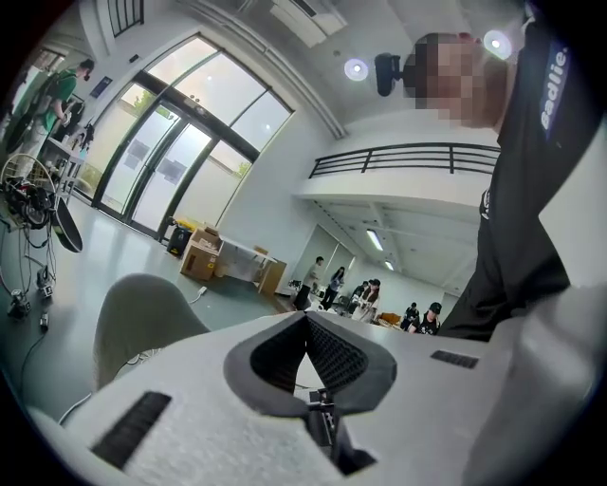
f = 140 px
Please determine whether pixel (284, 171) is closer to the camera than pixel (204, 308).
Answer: no
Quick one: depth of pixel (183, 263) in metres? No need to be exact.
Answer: about 1.7 meters
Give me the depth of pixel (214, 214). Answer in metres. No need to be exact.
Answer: about 2.7 meters
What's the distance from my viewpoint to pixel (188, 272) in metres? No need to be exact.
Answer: about 1.8 meters
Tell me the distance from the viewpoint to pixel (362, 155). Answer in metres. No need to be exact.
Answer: about 2.8 meters
